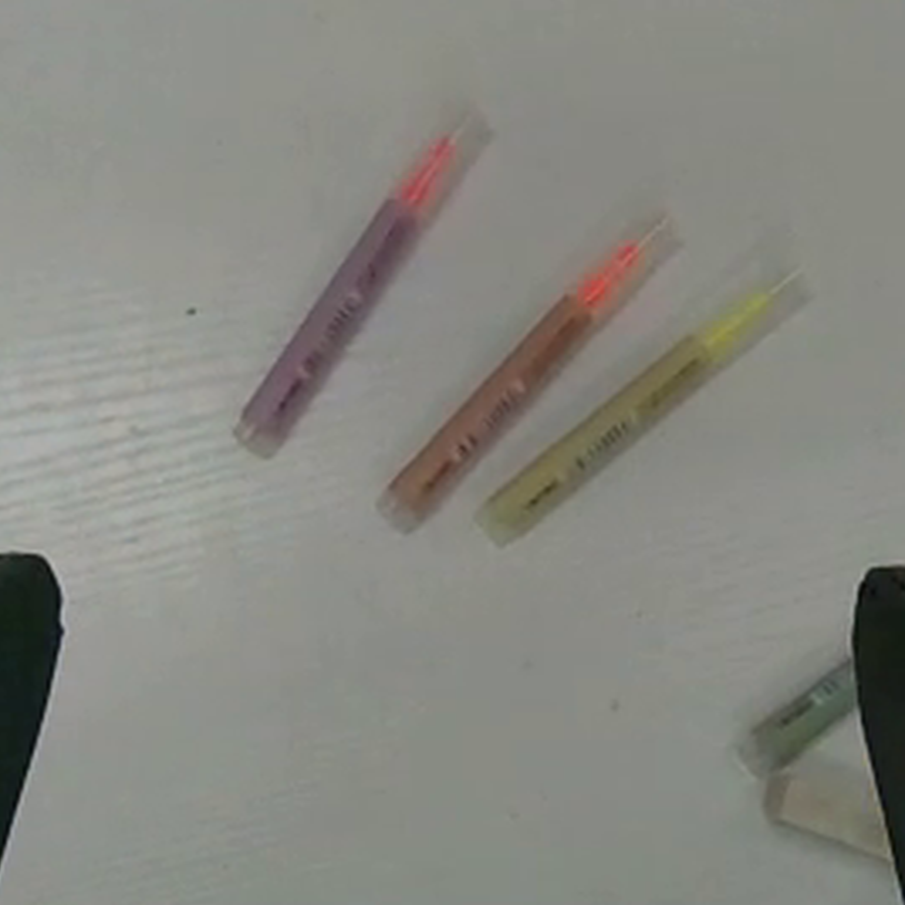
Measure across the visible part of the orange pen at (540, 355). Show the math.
True size ≈ 12.1 cm
Endpoints: (390, 519), (666, 218)
Apparent size = sqrt((666 - 390)^2 + (519 - 218)^2) = 408 px
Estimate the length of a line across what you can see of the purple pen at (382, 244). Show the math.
True size ≈ 11.9 cm
Endpoints: (248, 447), (471, 113)
Apparent size = sqrt((471 - 248)^2 + (447 - 113)^2) = 402 px
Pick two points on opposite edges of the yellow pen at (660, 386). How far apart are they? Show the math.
True size ≈ 12.0 cm
Endpoints: (487, 531), (796, 274)
Apparent size = sqrt((796 - 487)^2 + (531 - 274)^2) = 402 px
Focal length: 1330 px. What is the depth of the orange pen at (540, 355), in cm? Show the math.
Depth = focal length * true size / apparent size = 1330 * 12.1 / 408 = 39.4 cm
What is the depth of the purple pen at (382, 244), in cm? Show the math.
Depth = focal length * true size / apparent size = 1330 * 11.9 / 402 = 39.4 cm
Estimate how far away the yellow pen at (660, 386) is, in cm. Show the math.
Depth = focal length * true size / apparent size = 1330 * 12.0 / 402 = 39.7 cm
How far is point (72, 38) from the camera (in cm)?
38.7
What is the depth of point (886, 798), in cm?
13.8
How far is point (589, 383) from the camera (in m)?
0.38
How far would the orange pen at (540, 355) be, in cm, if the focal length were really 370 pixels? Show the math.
Depth = focal length * true size / apparent size = 370 * 12.1 / 408 = 11.0 cm
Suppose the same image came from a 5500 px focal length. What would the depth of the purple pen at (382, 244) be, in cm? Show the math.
Depth = focal length * true size / apparent size = 5500 * 11.9 / 402 = 162.8 cm
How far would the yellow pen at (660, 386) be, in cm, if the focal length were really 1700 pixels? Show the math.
Depth = focal length * true size / apparent size = 1700 * 12.0 / 402 = 50.7 cm
